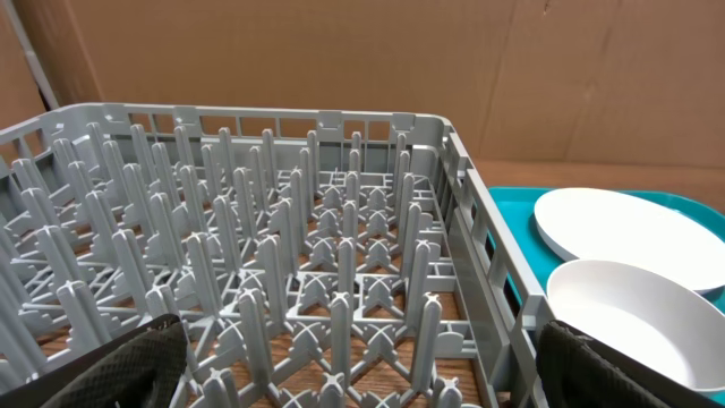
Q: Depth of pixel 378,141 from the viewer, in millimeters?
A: ~476 millimeters.
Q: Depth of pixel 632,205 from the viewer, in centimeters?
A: ~44.8 centimeters.
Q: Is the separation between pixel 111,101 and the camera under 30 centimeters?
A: No.
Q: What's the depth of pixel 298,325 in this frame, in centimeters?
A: ~27.8 centimeters.
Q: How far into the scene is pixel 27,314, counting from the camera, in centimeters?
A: ~28.0 centimeters.
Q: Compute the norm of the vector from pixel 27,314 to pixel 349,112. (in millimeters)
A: ~361 millimeters.
